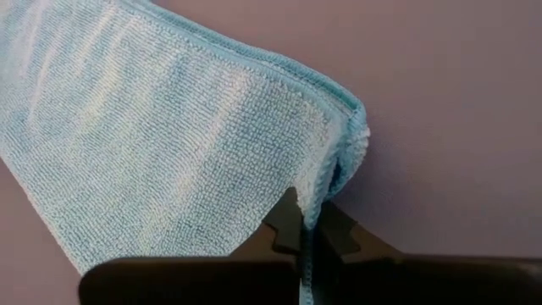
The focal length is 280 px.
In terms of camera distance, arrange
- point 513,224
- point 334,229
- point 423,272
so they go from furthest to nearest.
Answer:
point 513,224
point 334,229
point 423,272

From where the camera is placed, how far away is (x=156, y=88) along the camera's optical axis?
0.524ft

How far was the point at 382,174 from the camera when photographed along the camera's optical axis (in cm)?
12.7

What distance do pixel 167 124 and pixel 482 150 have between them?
0.151 metres

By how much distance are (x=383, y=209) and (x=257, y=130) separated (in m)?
0.068

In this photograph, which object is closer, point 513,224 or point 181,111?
point 513,224

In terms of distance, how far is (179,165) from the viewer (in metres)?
0.148

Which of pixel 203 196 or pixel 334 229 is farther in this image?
pixel 203 196

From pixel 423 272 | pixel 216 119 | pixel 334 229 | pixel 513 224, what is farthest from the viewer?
pixel 216 119

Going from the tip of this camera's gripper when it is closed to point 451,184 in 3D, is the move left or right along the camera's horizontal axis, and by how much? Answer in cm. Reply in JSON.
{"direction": "right", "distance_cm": 6.4}

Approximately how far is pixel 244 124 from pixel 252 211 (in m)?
0.042

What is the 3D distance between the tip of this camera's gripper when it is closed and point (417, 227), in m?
0.054

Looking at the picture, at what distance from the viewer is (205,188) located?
0.454 ft

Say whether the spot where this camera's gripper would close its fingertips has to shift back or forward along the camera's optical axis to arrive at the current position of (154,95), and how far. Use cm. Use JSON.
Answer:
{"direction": "forward", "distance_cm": 5.1}

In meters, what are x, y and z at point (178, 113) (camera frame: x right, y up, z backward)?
(-0.052, 0.022, -0.152)

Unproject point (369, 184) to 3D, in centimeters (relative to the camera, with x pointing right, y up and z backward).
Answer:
(4.6, -1.4, -12.8)

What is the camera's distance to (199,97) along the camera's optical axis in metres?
0.147

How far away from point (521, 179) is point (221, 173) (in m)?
0.123

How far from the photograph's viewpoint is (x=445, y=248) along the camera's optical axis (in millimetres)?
110

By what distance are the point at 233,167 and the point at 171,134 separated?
0.045 meters

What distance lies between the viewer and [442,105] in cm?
11.9

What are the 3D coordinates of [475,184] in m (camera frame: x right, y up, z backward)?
(0.082, -0.012, -0.109)

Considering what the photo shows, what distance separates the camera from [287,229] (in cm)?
7.0

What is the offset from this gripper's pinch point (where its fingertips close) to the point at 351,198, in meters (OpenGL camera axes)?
(0.027, -0.003, -0.021)

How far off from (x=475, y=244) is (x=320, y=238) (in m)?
0.075

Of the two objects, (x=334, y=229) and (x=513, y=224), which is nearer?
(x=334, y=229)

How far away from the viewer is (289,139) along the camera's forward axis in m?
0.125
